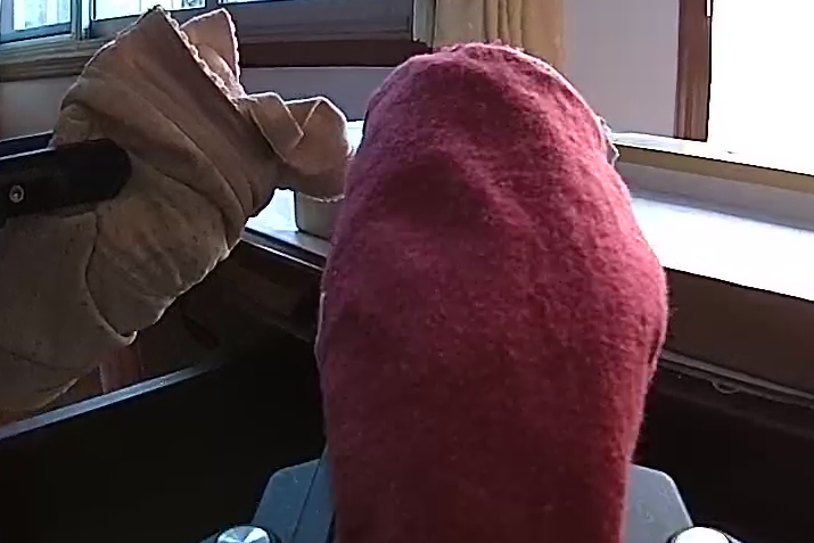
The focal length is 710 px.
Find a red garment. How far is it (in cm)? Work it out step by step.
Pixel: (491, 322)
Edges: (324, 396), (635, 437)
Size in pixels = sqrt((635 - 324)^2 + (437 - 396)^2) = 314 px
True size: about 3.6 cm
Distance from the camera = focal length * true size / size in pixels = 710 * 3.6 / 314 = 8.1 cm
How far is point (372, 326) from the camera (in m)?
0.078
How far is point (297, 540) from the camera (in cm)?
7.5
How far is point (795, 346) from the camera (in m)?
0.150
